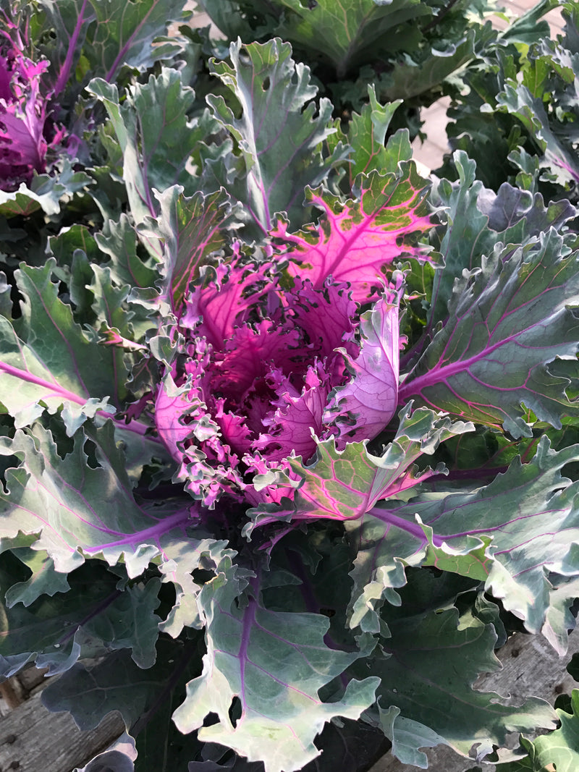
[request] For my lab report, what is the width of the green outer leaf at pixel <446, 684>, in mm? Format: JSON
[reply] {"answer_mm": 95}
